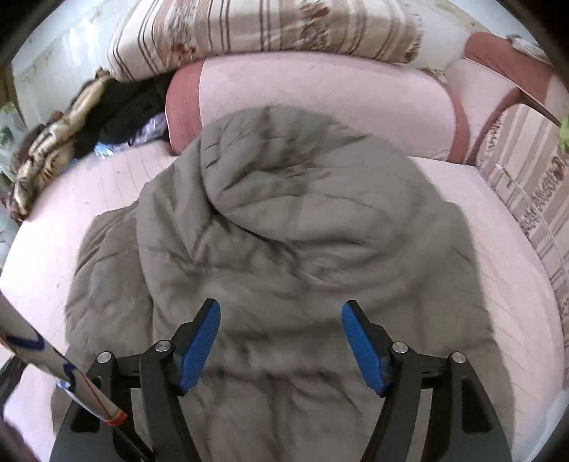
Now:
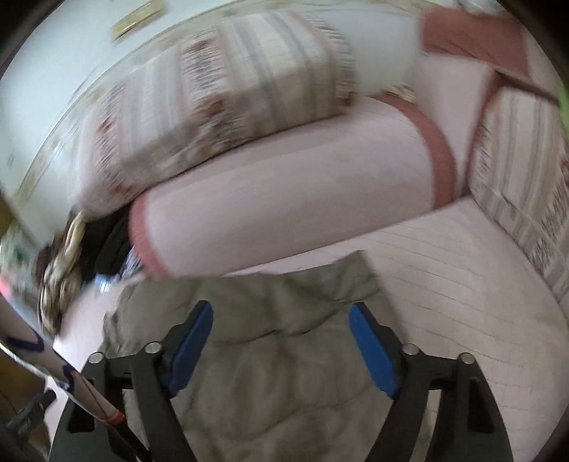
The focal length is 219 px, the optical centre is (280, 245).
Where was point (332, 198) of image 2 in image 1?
[383, 114]
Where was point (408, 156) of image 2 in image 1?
[440, 112]
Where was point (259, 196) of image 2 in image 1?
[328, 88]
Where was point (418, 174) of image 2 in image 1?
[444, 128]
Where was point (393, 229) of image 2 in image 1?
[417, 160]
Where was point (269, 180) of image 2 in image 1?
[339, 80]
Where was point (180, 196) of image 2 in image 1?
[249, 66]
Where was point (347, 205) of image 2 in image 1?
[392, 124]
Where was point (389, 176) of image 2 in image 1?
[425, 118]
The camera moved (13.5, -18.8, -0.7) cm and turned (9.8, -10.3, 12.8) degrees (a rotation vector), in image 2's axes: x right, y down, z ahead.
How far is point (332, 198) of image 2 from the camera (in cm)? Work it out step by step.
In image 1: (383, 114)
Lens distortion: too large to triangulate
Depth ≈ 38.9 cm
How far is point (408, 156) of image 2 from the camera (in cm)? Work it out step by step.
In image 1: (440, 112)
Lens distortion: too large to triangulate
Depth ≈ 35.9 cm
